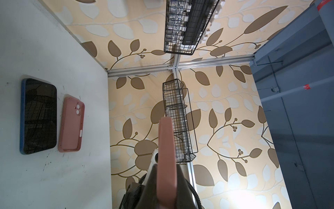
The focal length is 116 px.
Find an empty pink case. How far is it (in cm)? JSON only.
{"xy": [71, 124], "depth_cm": 35.3}
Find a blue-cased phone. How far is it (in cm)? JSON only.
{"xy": [38, 116], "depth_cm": 26.0}
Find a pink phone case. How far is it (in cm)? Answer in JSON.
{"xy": [166, 144], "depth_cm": 7.8}
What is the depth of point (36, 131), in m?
0.250
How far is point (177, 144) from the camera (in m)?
0.647
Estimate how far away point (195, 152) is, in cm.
65.0
